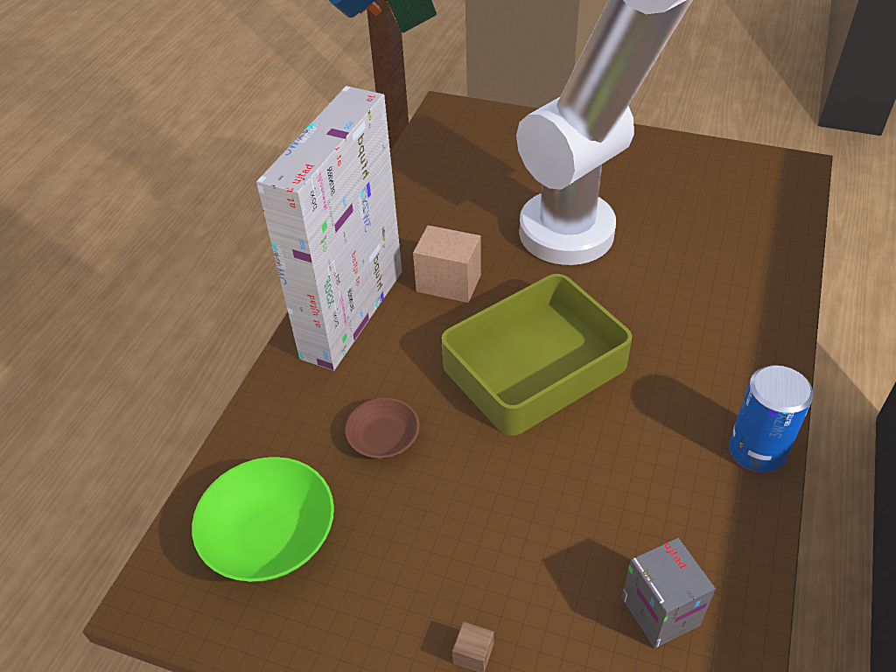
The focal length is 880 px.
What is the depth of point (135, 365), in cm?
198.1
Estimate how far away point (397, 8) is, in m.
1.311
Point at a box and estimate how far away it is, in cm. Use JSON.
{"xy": [447, 263], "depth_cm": 117.4}
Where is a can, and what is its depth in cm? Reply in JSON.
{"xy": [770, 418], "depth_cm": 94.0}
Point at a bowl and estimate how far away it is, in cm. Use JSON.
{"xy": [262, 519], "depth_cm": 99.2}
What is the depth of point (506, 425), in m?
1.051
